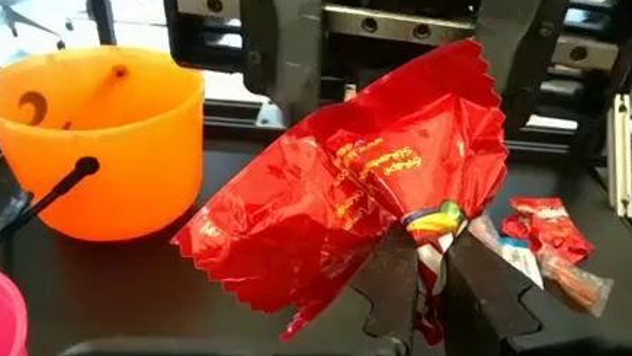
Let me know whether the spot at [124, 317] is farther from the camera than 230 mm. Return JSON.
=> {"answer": true}
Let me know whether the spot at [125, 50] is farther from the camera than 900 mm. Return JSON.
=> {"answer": false}
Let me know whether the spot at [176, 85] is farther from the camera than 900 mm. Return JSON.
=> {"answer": false}
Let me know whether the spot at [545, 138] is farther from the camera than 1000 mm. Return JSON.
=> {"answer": false}
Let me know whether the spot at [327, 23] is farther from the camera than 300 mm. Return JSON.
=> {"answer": false}
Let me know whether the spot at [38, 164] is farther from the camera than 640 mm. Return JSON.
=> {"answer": false}
